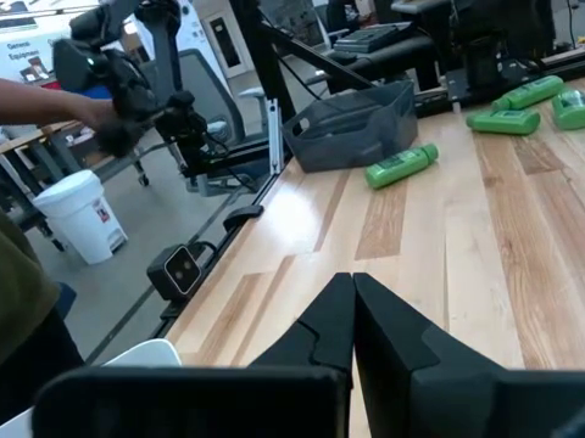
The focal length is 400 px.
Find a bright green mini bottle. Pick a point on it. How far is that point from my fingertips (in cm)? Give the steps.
Where the fingertips would meet: pixel (353, 289), depth ≈ 10.9 cm
Bright green mini bottle: pixel (416, 158), depth ≈ 51.7 cm
Ahead = object depth − fingertip depth = 51.7 − 10.9 = 40.8 cm
Right of the fingertips ≈ 12.2 cm
Down from the fingertips ≈ -10.2 cm
Straight-line distance = √(ahead² + right² + down²) = √(40.8² + 12.2² + (-10.2)²) = 43.8 cm
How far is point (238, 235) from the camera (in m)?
0.55
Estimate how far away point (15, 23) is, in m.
4.46
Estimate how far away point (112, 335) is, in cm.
197.5
